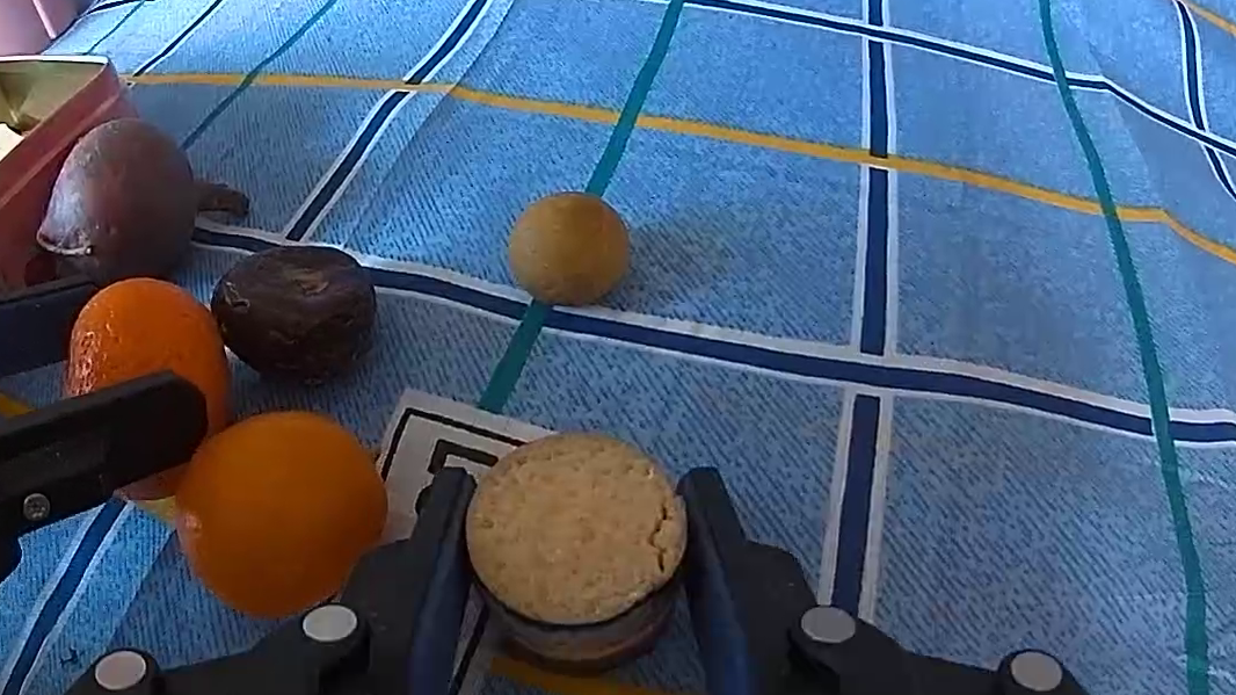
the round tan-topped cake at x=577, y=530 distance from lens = 10.0 cm
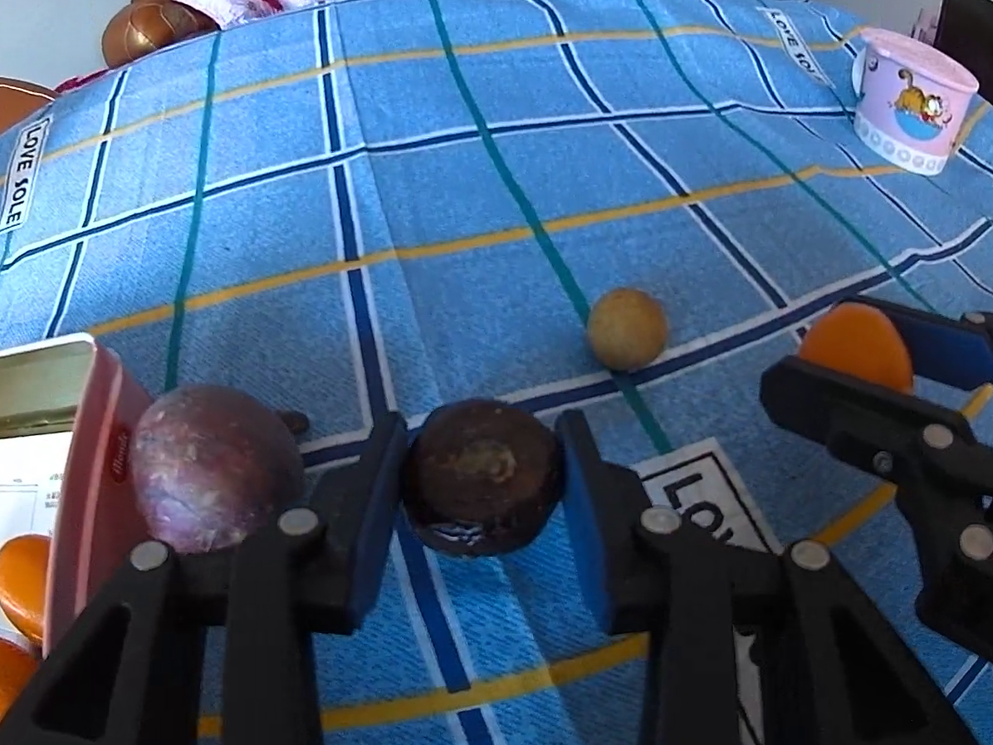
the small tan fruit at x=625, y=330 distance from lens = 15.1 cm
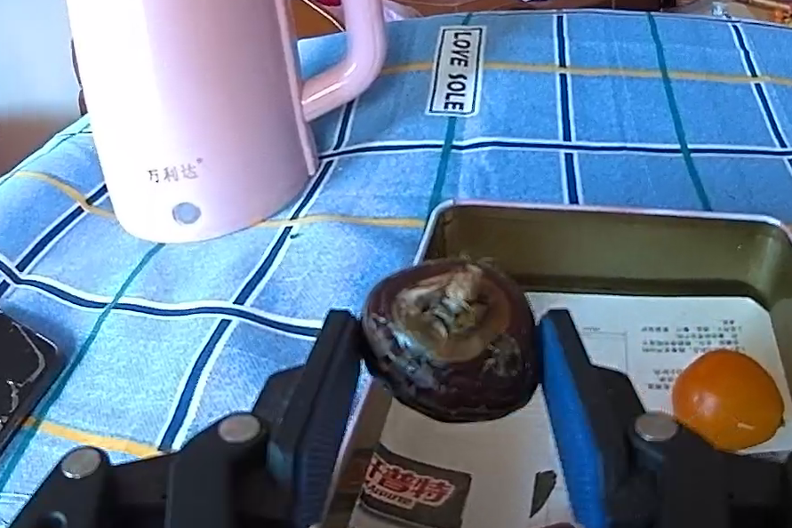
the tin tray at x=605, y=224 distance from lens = 21.5 cm
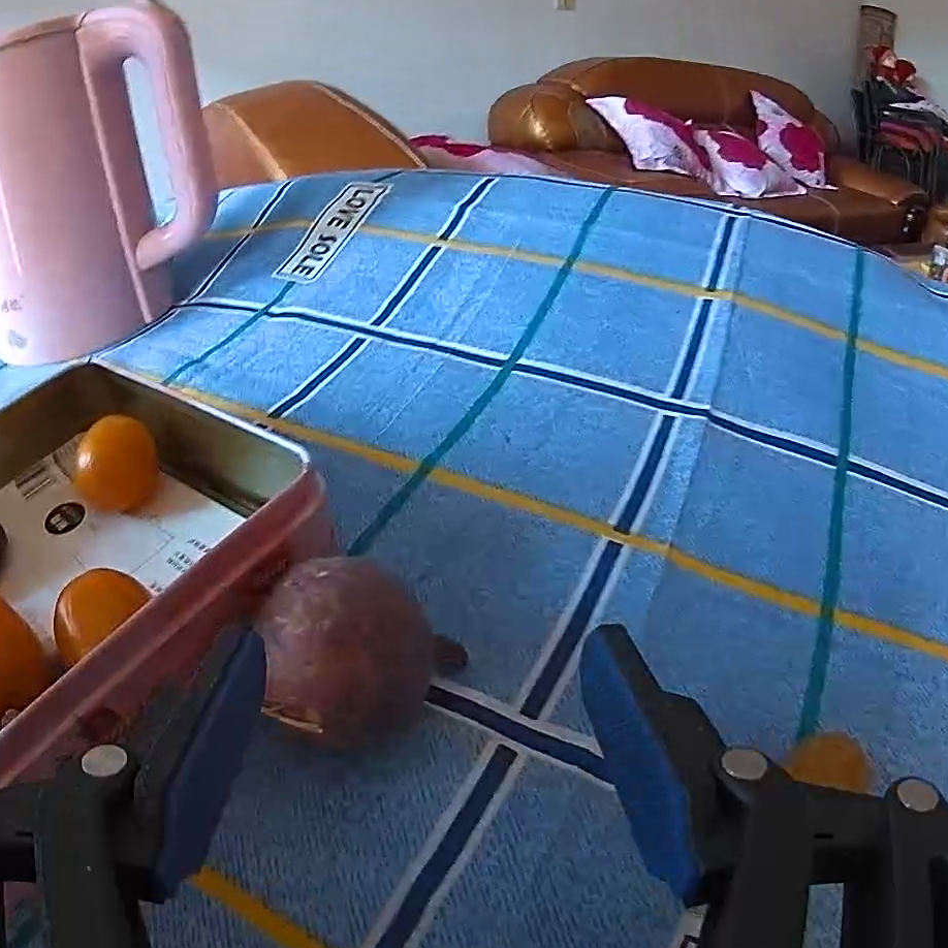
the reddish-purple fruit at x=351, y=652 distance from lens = 13.4 cm
